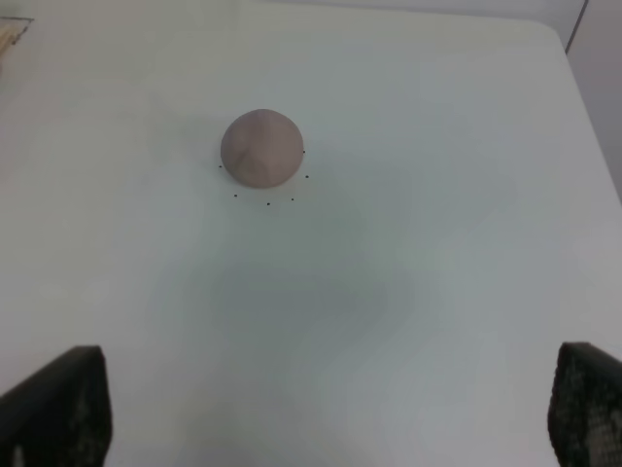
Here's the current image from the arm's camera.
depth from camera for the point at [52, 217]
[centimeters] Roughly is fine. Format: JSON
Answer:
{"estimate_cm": 48}
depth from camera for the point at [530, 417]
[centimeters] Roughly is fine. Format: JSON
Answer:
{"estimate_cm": 39}
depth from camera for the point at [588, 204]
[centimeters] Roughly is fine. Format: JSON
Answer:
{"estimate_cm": 51}
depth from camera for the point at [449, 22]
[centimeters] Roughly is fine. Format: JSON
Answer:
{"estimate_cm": 69}
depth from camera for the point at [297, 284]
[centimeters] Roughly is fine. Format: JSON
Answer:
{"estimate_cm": 45}
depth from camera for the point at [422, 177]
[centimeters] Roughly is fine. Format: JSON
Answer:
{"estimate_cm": 53}
